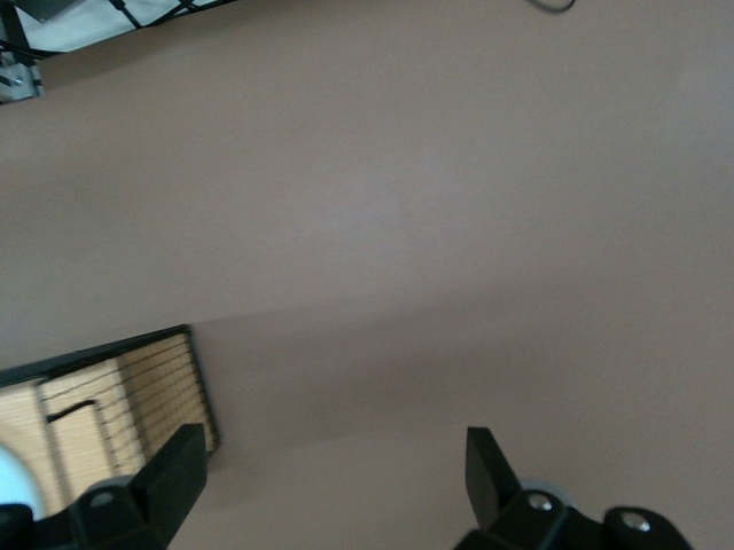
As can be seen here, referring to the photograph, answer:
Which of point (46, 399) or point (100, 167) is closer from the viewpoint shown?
point (46, 399)

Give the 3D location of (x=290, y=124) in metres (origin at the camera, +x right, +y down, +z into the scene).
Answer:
(-0.097, -0.186, 0.540)

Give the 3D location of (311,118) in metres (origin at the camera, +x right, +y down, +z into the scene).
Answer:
(-0.071, -0.193, 0.539)

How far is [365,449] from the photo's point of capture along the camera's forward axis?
557mm

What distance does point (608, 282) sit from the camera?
1.748 ft

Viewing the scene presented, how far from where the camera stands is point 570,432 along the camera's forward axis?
543 millimetres

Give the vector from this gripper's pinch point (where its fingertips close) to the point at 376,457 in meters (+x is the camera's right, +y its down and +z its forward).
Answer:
(0.019, 0.168, 0.393)

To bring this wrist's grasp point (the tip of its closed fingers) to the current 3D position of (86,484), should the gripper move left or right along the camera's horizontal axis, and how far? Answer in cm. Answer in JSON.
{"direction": "left", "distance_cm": 24.5}

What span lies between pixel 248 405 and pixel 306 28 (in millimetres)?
472

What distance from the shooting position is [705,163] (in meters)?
0.520

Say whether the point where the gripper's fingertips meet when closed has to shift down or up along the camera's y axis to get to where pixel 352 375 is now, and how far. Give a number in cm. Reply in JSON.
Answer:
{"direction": "down", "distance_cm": 6.3}

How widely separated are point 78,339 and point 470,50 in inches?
23.95

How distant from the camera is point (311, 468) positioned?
0.562 meters

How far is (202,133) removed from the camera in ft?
1.791

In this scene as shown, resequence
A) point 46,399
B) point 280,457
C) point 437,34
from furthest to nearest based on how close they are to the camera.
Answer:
point 280,457 → point 437,34 → point 46,399

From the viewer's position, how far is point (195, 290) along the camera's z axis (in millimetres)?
557

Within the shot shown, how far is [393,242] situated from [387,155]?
4.16 inches

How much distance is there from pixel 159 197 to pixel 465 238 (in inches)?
15.03

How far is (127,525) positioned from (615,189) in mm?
576

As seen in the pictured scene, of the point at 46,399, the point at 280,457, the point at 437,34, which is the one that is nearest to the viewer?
the point at 46,399

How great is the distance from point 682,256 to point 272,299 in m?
0.500

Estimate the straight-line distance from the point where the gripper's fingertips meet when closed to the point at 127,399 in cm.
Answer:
34.7

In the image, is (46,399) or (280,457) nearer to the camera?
(46,399)

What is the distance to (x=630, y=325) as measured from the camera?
53.4 centimetres

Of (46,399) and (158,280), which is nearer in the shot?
(46,399)

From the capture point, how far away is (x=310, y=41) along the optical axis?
53.4cm

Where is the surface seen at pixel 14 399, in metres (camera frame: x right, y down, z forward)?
(-0.314, 0.108, 0.388)
